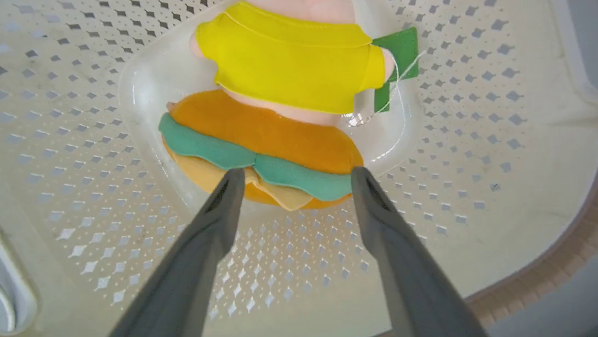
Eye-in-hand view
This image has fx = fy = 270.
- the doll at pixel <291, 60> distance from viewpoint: 6.7 in
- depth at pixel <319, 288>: 6.6 in
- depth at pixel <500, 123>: 6.0 in
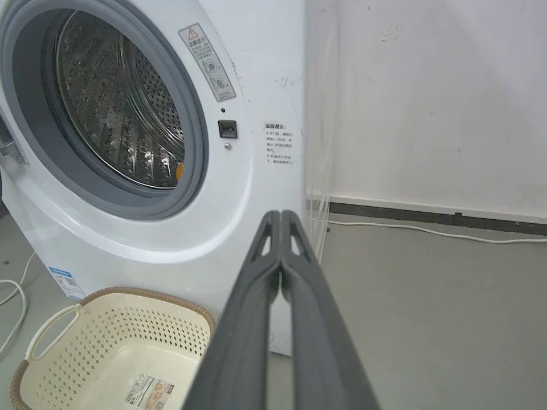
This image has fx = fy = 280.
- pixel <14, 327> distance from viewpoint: 26.6 in
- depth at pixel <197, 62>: 12.0 in
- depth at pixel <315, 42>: 10.8 in
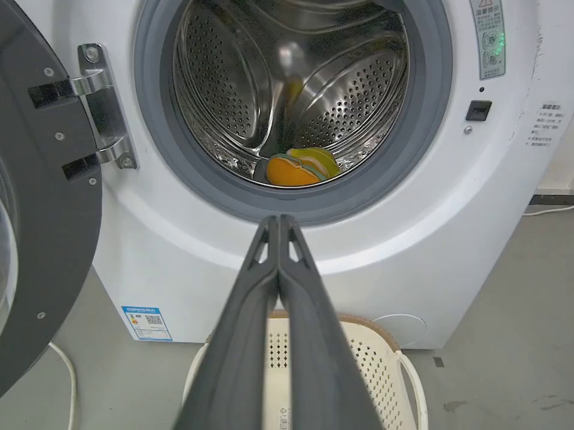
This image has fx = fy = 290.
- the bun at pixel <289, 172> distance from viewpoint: 22.8 in
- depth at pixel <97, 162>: 12.6 in
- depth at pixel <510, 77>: 11.5 in
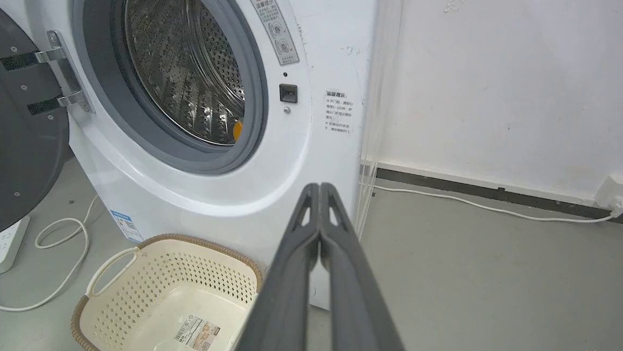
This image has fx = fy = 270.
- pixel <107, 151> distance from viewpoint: 20.6 in
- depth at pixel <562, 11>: 22.0 in
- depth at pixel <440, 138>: 31.9 in
